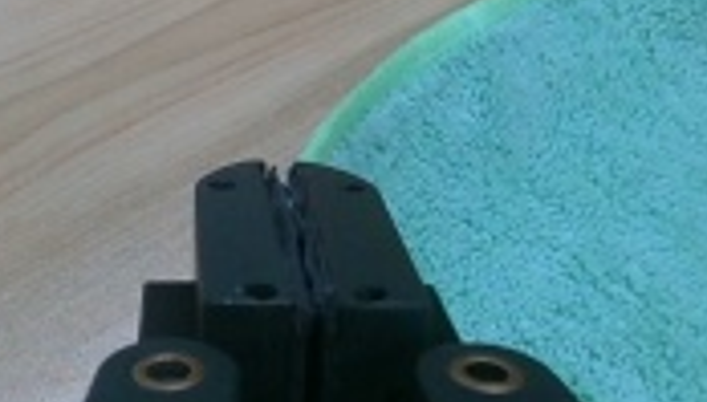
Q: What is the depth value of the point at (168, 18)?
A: 8 inches
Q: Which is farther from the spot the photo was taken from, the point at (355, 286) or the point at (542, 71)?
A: the point at (542, 71)
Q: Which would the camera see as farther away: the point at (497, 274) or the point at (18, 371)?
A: the point at (497, 274)
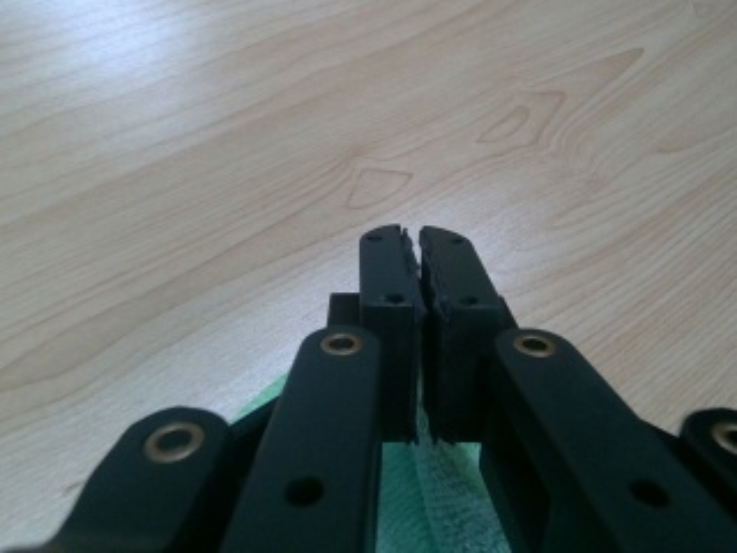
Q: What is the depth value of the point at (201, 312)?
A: 6 inches
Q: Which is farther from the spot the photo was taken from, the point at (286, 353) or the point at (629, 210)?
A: the point at (629, 210)
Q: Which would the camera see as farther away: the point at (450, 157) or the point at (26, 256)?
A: the point at (450, 157)
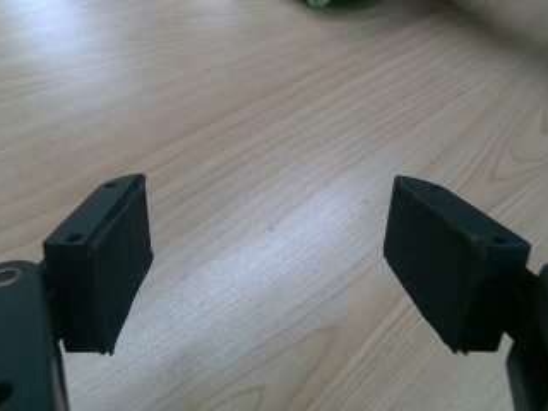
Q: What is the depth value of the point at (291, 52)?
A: 11 inches
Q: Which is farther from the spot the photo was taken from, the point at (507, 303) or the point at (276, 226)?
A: the point at (276, 226)
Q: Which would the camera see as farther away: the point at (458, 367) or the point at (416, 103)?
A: the point at (416, 103)
